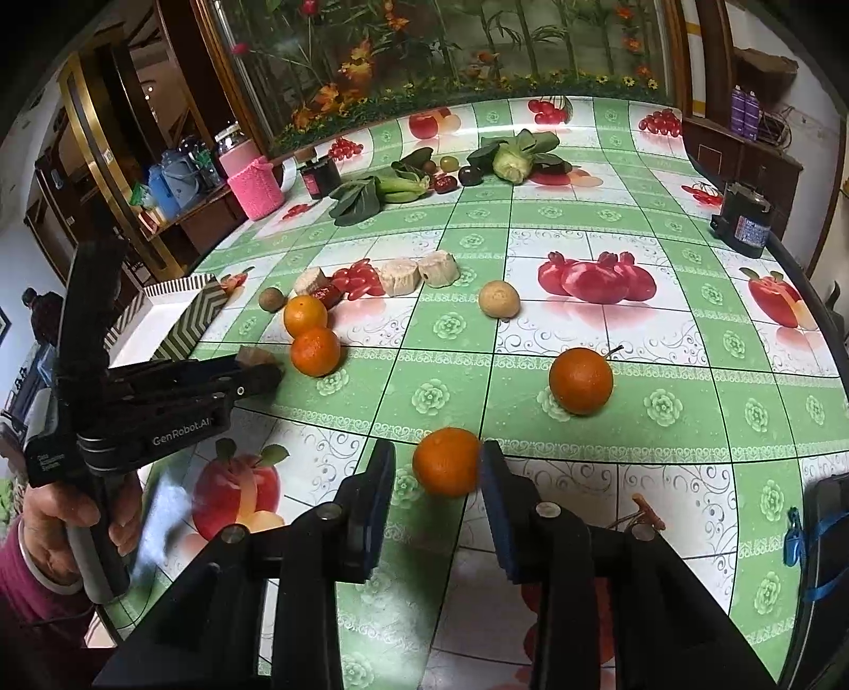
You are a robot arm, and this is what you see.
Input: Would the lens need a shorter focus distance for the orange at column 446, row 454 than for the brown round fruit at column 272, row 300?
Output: Yes.
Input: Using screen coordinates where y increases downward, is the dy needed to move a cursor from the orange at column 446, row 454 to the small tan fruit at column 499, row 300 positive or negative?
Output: Negative.
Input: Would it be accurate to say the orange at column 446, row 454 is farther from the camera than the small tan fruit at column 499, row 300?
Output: No.
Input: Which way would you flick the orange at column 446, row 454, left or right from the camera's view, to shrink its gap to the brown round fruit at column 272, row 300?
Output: Left.
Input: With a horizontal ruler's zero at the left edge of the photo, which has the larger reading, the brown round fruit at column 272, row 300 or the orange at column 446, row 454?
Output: The orange.
